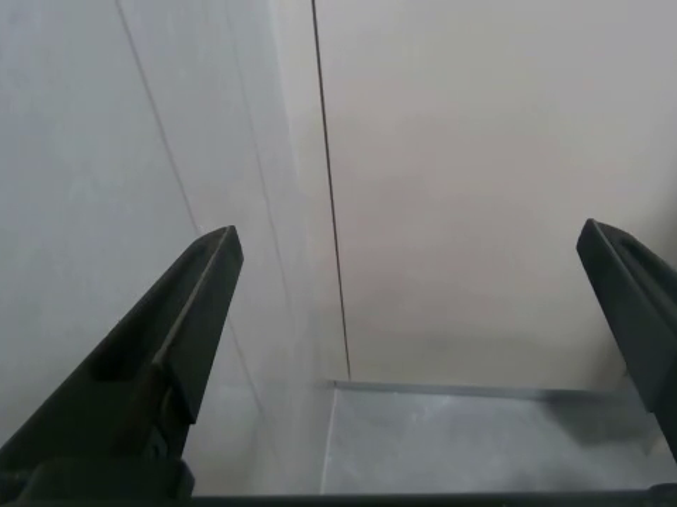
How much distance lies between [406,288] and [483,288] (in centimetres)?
11.8

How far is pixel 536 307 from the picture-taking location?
72.0cm

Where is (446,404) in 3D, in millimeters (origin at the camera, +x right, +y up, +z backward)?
(187, -262, -779)

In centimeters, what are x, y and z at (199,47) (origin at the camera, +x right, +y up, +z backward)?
(-9.7, 14.5, -33.2)

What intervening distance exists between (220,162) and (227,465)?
0.838 ft

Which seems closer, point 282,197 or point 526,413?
point 282,197

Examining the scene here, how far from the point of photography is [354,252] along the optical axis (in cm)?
66.3

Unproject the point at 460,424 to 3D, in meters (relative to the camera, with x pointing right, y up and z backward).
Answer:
(0.205, -0.288, -0.753)

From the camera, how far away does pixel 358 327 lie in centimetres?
78.3

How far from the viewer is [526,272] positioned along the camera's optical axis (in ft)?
2.198

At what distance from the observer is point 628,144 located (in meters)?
0.518

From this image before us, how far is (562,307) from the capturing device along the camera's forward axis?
71.6cm

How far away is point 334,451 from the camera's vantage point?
0.742 metres

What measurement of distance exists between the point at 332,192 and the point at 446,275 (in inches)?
8.91

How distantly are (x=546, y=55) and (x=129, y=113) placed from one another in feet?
1.307

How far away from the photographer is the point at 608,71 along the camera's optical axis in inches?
18.07

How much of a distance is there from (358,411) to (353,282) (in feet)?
0.788

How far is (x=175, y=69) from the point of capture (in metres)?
0.304

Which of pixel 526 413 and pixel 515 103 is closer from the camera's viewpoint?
pixel 515 103

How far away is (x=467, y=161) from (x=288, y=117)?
21.8 cm
